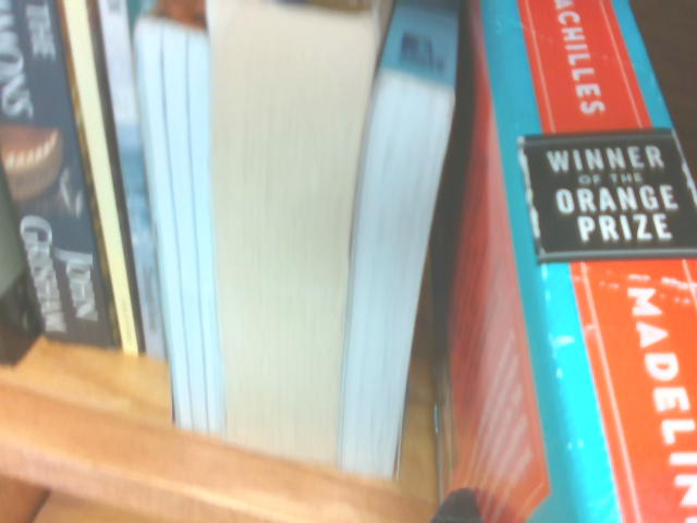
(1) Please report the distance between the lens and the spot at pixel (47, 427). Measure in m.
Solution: ~0.185 metres
